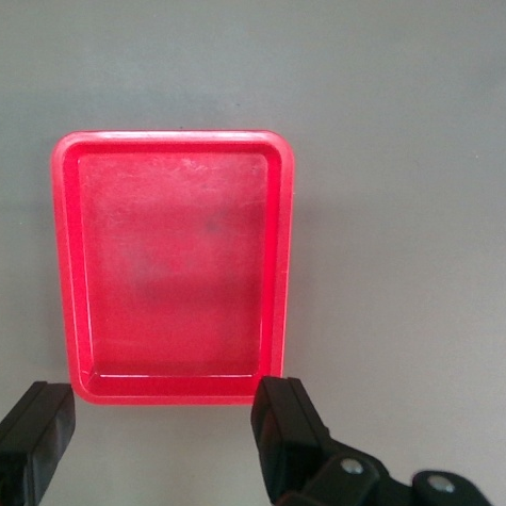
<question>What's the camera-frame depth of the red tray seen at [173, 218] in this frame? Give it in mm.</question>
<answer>490</answer>
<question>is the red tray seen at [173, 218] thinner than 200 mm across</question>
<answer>No.</answer>
